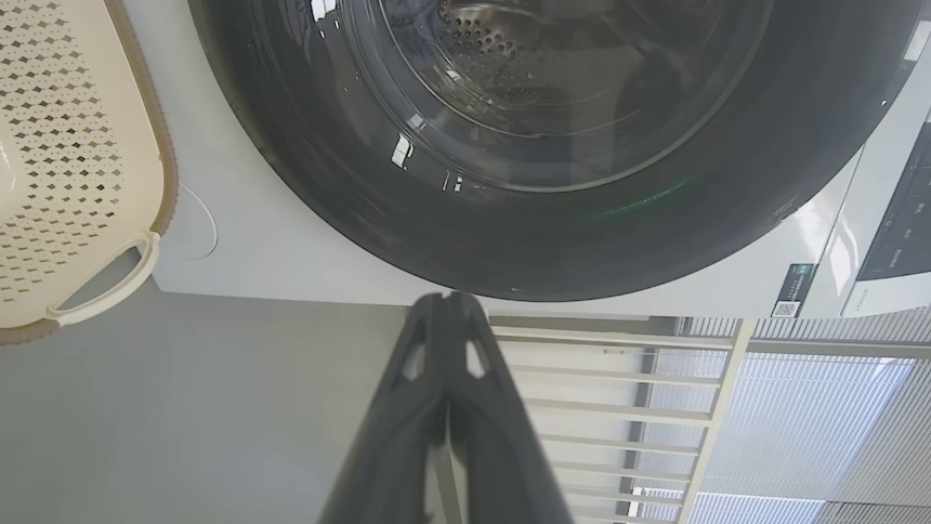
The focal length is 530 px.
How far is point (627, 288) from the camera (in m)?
0.42
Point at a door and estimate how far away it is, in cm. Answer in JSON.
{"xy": [288, 107], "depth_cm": 39.2}
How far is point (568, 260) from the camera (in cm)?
42.3
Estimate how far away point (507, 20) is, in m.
0.41
